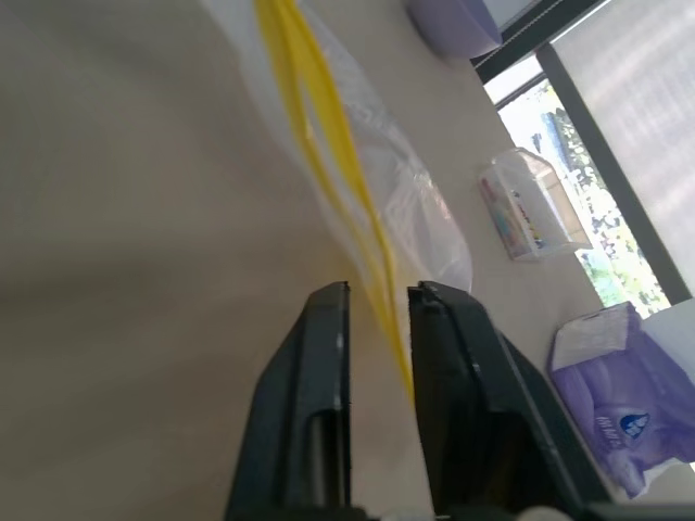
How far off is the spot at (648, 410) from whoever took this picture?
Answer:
29.7 centimetres.
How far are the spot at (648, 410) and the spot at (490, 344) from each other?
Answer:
31.1 centimetres.
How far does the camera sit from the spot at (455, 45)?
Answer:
44.9 centimetres.
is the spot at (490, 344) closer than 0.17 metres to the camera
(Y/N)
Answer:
Y.
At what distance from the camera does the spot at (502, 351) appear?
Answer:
6.8 centimetres.
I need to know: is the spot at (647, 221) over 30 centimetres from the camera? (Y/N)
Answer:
Y.
